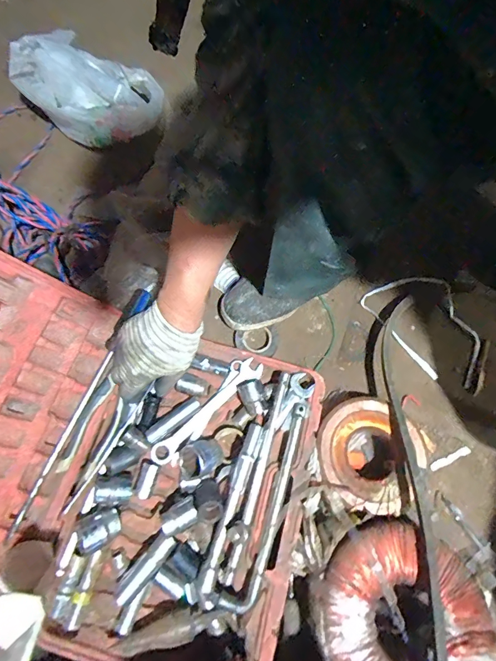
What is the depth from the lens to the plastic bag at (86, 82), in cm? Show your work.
Edges: (8, 48), (155, 126)
Actual size parallel to the image plane ~ 32.8 cm
Size in the image = sqrt((155 - 8)**2 + (126 - 48)**2) = 166 px
Focal length ~ 380 px
Distance = focal length * actual size / size in the image = 380 * 32.8 / 166 = 75.1 cm
